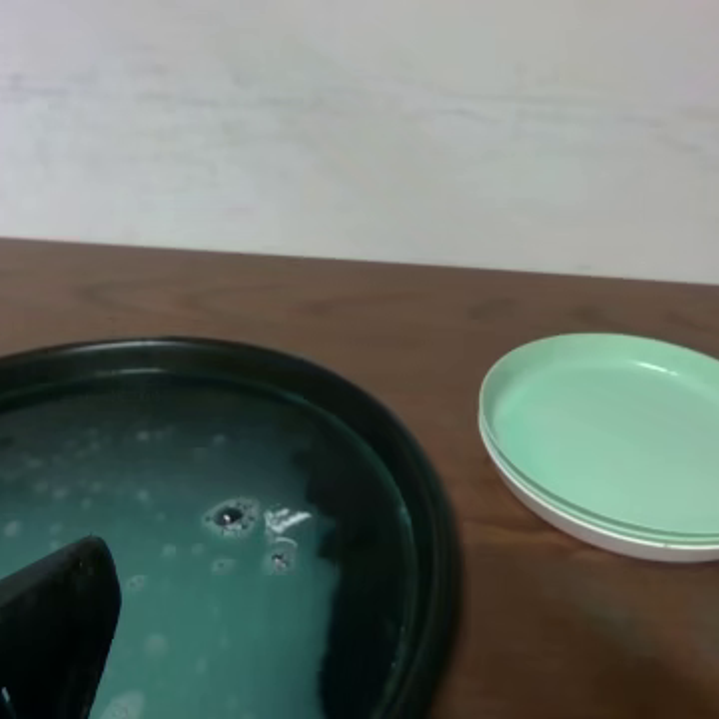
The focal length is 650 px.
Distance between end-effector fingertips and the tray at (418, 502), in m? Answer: 0.232 metres.
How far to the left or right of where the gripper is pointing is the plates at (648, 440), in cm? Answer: Right 13.0 centimetres.
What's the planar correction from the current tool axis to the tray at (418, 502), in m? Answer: Left 0.005 metres, down 0.129 metres.
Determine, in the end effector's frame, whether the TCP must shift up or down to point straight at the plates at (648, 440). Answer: Down.
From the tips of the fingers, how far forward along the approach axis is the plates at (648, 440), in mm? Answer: 258 millimetres.
